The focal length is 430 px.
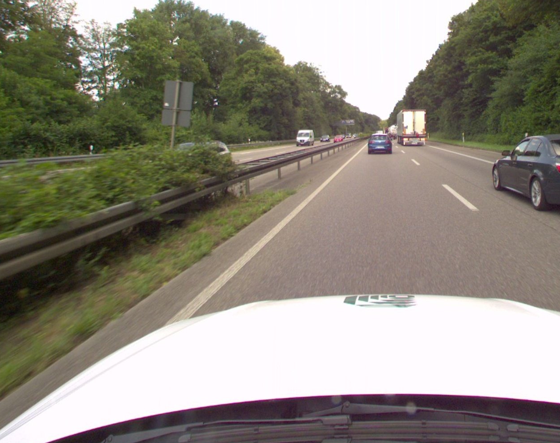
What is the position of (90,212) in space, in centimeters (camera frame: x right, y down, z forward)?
(-186, -14, 502)

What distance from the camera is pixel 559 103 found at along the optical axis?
77.9 ft

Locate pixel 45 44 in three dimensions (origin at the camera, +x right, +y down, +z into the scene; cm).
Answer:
(-2417, -1868, 4933)

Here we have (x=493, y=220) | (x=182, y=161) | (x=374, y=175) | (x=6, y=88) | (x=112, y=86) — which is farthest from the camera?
(x=112, y=86)

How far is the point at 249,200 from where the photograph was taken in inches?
400

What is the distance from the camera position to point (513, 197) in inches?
355

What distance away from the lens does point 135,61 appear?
2773 inches

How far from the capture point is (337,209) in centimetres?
865

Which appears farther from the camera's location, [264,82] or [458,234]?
[264,82]

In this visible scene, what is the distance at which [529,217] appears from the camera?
22.7 ft

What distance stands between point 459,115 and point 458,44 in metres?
15.6

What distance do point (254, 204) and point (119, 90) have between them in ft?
185

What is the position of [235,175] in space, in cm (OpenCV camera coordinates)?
(-88, -100, 967)

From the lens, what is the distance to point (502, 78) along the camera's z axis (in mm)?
36372

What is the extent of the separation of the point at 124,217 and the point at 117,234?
0.93 ft

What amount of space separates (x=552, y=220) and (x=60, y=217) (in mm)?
6840

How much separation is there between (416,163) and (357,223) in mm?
13304

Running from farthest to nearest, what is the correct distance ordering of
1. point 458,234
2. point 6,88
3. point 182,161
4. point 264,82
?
1. point 264,82
2. point 6,88
3. point 182,161
4. point 458,234

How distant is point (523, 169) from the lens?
8.24 metres

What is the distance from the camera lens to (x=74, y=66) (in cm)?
6382

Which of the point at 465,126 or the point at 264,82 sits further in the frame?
the point at 264,82

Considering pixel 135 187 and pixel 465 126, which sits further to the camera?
pixel 465 126

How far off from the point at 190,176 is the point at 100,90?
5510 centimetres
